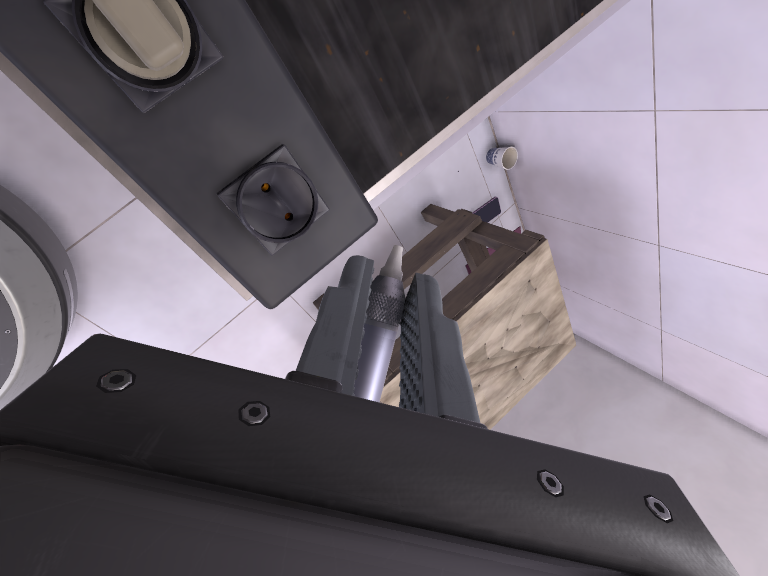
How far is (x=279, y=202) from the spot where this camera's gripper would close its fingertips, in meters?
0.10

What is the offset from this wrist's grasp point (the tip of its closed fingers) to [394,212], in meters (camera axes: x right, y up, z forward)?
(0.033, 0.251, 1.067)

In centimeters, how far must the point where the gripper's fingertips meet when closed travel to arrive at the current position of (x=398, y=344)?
74.5

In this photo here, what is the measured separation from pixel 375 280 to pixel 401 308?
0.02m

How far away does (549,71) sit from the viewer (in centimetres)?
95.2

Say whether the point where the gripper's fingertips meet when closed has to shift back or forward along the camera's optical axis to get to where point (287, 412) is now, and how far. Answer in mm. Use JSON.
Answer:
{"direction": "back", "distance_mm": 94}

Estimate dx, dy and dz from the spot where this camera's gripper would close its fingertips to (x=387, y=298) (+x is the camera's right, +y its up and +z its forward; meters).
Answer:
(0.000, -0.005, -0.009)

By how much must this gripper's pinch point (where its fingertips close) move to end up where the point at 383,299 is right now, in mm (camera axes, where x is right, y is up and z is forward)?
(-2, -5, -9)

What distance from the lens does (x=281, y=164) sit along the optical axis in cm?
19.9

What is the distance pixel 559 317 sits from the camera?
105.1cm

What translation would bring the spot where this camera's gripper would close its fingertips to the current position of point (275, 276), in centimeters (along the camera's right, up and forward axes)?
(-7.1, 0.6, 7.9)

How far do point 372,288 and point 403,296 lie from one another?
13 mm

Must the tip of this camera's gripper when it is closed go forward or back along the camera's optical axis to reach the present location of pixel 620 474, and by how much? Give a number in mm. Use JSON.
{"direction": "back", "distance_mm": 84}

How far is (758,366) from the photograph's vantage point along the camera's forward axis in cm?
106.5

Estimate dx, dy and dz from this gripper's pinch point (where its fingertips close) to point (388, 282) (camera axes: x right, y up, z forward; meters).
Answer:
(0.000, 0.001, -0.007)

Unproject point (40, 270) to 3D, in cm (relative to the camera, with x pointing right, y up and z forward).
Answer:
(-63.9, 3.3, 67.9)

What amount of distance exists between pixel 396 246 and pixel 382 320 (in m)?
0.03

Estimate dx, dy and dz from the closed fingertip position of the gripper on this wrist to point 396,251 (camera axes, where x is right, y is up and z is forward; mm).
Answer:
(3, 14, -1)

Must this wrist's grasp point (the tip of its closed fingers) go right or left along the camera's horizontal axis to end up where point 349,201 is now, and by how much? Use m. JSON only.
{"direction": "left", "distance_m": 0.024}

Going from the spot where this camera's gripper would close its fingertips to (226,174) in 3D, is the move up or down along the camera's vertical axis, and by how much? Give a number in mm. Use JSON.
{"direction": "up", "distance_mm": 60}
